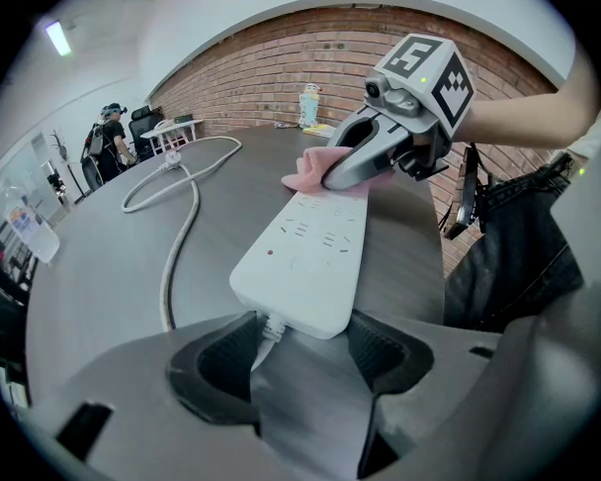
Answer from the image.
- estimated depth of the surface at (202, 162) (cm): 30.0
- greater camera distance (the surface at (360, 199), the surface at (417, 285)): surface at (360, 199)
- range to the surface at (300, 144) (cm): 42.2
